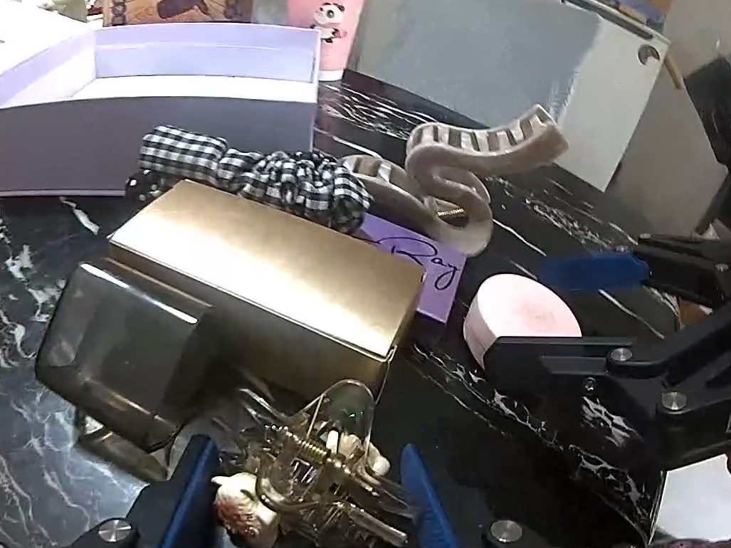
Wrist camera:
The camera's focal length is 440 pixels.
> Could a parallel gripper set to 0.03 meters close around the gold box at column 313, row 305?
no
